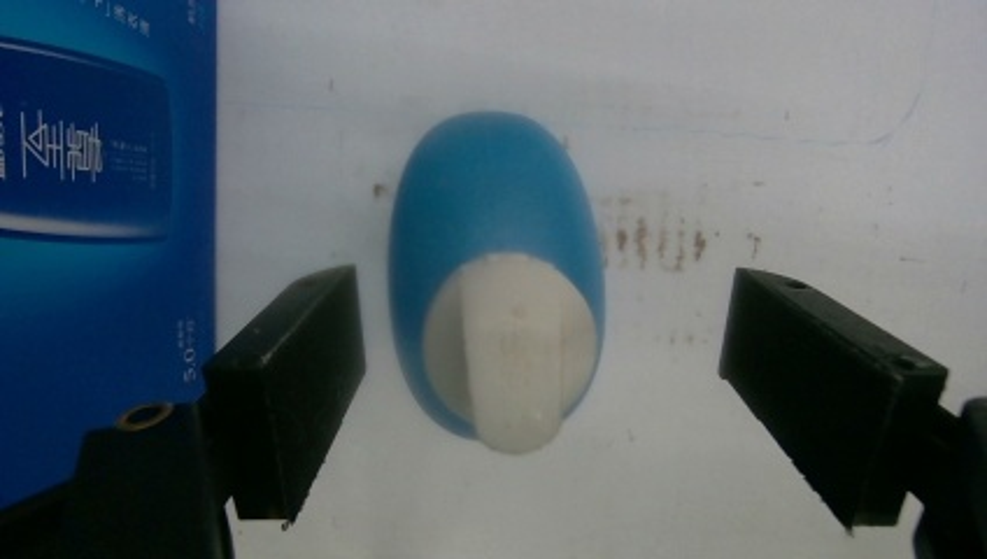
The real-world width of the white cap at <508, 324> is close to 3 centimetres.
